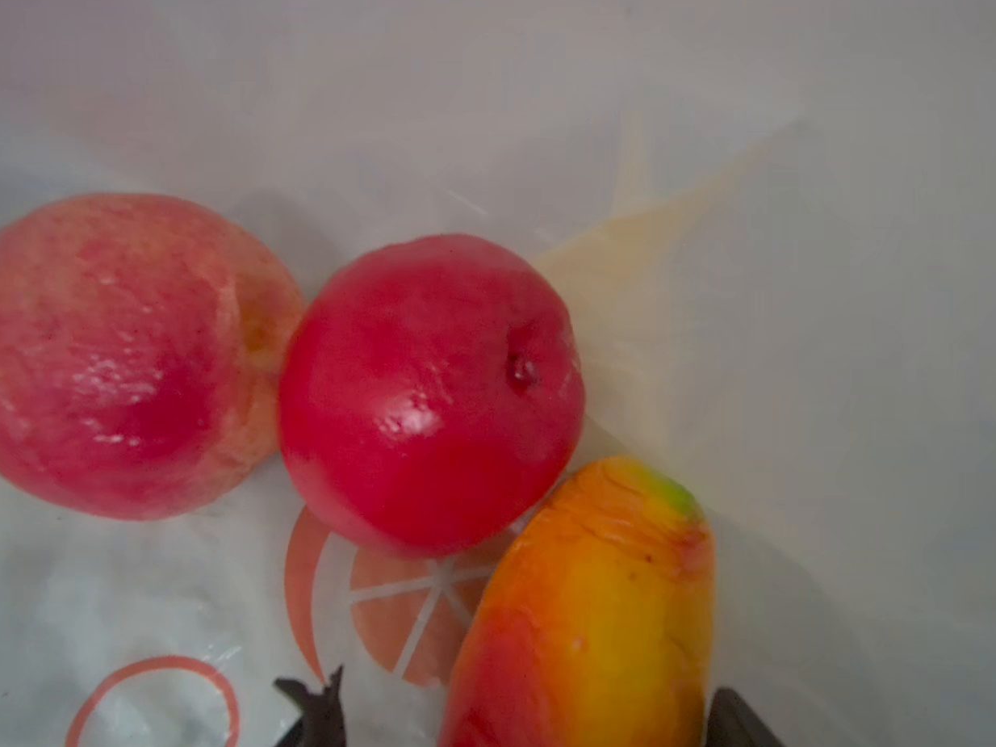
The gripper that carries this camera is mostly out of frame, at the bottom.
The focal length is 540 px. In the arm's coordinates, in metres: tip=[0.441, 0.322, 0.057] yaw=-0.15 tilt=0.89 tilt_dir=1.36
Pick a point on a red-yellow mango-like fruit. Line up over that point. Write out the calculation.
Red-yellow mango-like fruit: at (586, 667)
Spot straight below the gripper: (531, 721)
Offset right in the image ≈ 0.008 m
Offset up in the image ≈ 0.007 m
Image right, in the arm's axes = (cos(yaw), sin(yaw)) = (cos(-0.15), sin(-0.15)) = (0.989, -0.149)
Image up, in the arm's axes = (-sin(yaw), cos(yaw)) = (0.149, 0.989)
Move = offset right × image right + offset up × image up = 0.008 × (0.989, -0.149) + 0.007 × (0.149, 0.989) = (0.009, 0.006) m
Goal = tip + move = (0.441, 0.322) + (0.009, 0.006) = (0.450, 0.328) m
Length of the move = √(0.009² + 0.006²) = 0.011 m
Already lined up (within 0.02 m)? 0.011 < 0.02, so yes
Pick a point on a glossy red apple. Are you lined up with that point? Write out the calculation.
Glossy red apple: at (428, 396)
Spot straight below the gripper: (531, 721)
Offset right in the image ≈ -0.019 m
Offset up in the image ≈ 0.048 m
Image right, in the arm's axes = (cos(yaw), sin(yaw)) = (cos(-0.15), sin(-0.15)) = (0.989, -0.149)
Image up, in the arm's axes = (-sin(yaw), cos(yaw)) = (0.149, 0.989)
Move = offset right × image right + offset up × image up = -0.019 × (0.989, -0.149) + 0.048 × (0.149, 0.989) = (-0.012, 0.050) m
Goal = tip + move = (0.441, 0.322) + (-0.012, 0.050) = (0.429, 0.372) m
Length of the move = √((-0.012)² + 0.050²) = 0.051 m
Lined up (within 0.02 m)? 0.051 ≥ 0.02, so no
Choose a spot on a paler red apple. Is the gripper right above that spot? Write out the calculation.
Paler red apple: at (117, 356)
Spot straight below the gripper: (531, 721)
Offset right in the image ≈ -0.073 m
Offset up in the image ≈ 0.052 m
Image right, in the arm's axes = (cos(yaw), sin(yaw)) = (cos(-0.15), sin(-0.15)) = (0.989, -0.149)
Image up, in the arm's axes = (-sin(yaw), cos(yaw)) = (0.149, 0.989)
Move = offset right × image right + offset up × image up = -0.073 × (0.989, -0.149) + 0.052 × (0.149, 0.989) = (-0.064, 0.062) m
Goal = tip + move = (0.441, 0.322) + (-0.064, 0.062) = (0.377, 0.384) m
Length of the move = √((-0.064)² + 0.062²) = 0.089 m
Lined up (within 0.02 m)? 0.089 ≥ 0.02, so no
